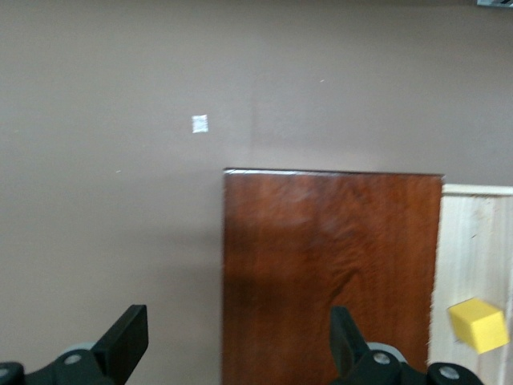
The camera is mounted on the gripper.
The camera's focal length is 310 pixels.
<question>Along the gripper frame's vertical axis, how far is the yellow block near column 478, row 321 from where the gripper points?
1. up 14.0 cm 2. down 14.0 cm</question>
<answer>2</answer>
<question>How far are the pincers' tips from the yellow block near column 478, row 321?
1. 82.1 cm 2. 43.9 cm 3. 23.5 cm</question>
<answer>2</answer>
